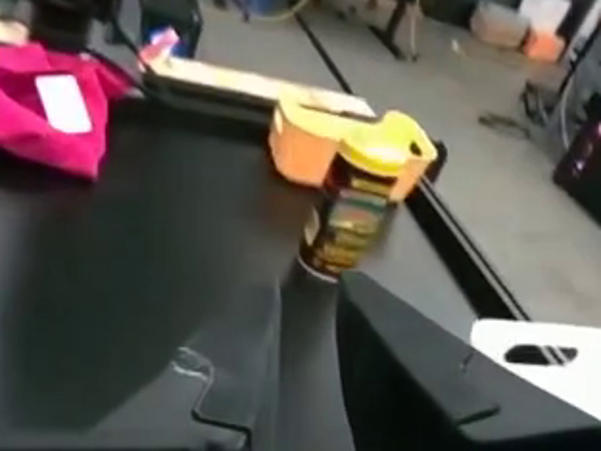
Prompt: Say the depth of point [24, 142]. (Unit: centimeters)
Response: about 44.9 centimeters

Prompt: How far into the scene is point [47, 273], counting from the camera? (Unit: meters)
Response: about 0.383 meters

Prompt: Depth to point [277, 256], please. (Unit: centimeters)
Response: about 48.7 centimeters

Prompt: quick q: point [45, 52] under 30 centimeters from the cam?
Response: no

